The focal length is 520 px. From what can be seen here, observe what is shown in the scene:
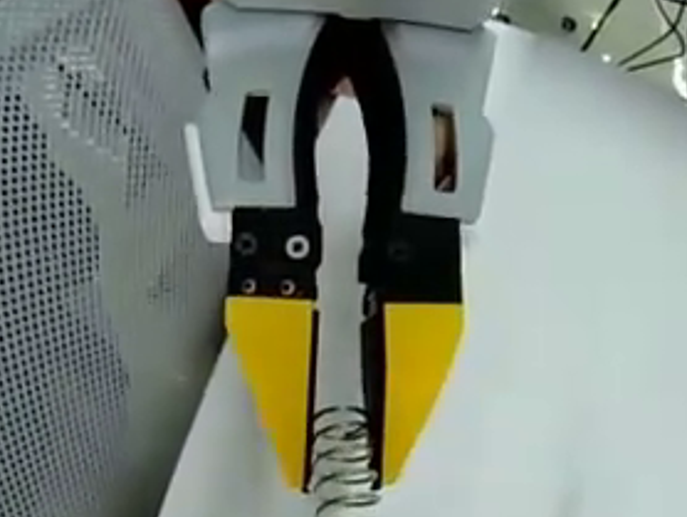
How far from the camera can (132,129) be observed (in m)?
0.21

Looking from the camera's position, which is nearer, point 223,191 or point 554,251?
point 223,191

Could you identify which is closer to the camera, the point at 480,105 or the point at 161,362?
the point at 480,105

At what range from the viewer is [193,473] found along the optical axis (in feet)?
0.70

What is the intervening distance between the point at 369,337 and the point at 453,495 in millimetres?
124

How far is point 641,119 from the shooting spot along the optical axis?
39.1 cm

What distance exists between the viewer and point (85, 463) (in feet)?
0.65

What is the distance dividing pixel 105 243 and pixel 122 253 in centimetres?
1.1

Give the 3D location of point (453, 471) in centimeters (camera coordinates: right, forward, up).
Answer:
(5.1, 22.1, -9.6)

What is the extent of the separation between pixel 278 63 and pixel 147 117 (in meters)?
0.11

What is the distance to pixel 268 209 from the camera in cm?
12.6

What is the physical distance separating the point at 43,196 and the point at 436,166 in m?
0.14

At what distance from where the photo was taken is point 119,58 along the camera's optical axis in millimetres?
192

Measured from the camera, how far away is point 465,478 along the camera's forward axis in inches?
8.64

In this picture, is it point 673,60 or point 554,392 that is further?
point 673,60

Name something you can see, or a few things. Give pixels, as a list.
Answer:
- spring [347,503]

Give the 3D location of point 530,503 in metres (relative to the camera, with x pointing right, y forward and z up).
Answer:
(0.088, 0.214, -0.111)

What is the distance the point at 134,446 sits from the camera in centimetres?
22.2
